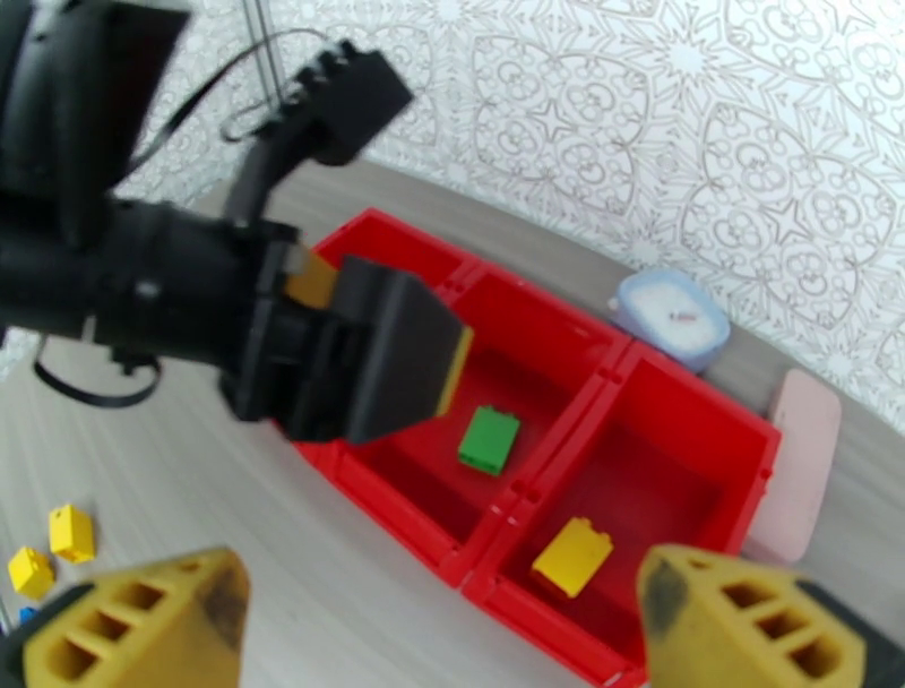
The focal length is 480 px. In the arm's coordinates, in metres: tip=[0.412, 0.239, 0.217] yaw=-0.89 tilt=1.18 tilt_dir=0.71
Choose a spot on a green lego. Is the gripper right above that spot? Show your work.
Green lego: pixel (491, 433)
Spot straight below the gripper: (479, 643)
Error right in the picture ≈ 0.012 m
Error up in the picture ≈ 0.139 m
Picture right, in the arm's axes = (cos(yaw), sin(yaw)) = (cos(-0.89), sin(-0.89)) = (0.629, -0.777)
Picture up, in the arm's axes = (-sin(yaw), cos(yaw)) = (0.777, 0.629)
Move = error right × picture right + error up × picture up = 0.012 × (0.629, -0.777) + 0.139 × (0.777, 0.629) = (0.116, 0.078) m
New position = tip + move = (0.412, 0.239) + (0.116, 0.078) = (0.528, 0.317) m
Distance to move = √(0.116² + 0.078²) = 0.140 m
Lined up (within 0.02 m)? 0.140 ≥ 0.02, so no
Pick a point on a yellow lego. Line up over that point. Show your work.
Yellow lego: pixel (579, 550)
Spot straight below the gripper: (479, 643)
Error right in the picture ≈ 0.060 m
Error up in the picture ≈ 0.049 m
Picture right, in the arm's axes = (cos(yaw), sin(yaw)) = (cos(-0.89), sin(-0.89)) = (0.629, -0.777)
Picture up, in the arm's axes = (-sin(yaw), cos(yaw)) = (0.777, 0.629)
Move = error right × picture right + error up × picture up = 0.060 × (0.629, -0.777) + 0.049 × (0.777, 0.629) = (0.076, -0.016) m
New position = tip + move = (0.412, 0.239) + (0.076, -0.016) = (0.488, 0.223) m
Distance to move = √(0.076² + (-0.016)²) = 0.078 m
Lined up before the move (within 0.02 m)? 0.078 ≥ 0.02, so no
